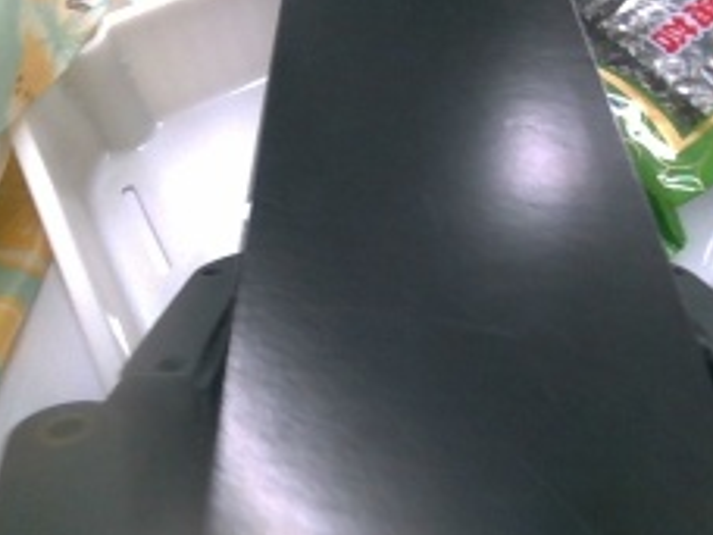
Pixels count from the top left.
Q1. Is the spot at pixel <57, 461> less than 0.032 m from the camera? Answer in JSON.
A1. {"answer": false}

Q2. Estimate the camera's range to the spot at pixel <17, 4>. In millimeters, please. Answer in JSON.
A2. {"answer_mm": 153}

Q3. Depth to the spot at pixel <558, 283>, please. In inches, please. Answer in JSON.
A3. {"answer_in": 2.9}

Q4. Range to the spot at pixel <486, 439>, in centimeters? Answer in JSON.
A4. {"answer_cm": 6.4}

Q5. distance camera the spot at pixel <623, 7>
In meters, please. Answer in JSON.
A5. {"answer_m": 0.180}

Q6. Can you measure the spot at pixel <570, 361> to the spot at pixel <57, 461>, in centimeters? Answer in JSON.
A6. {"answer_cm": 5.1}

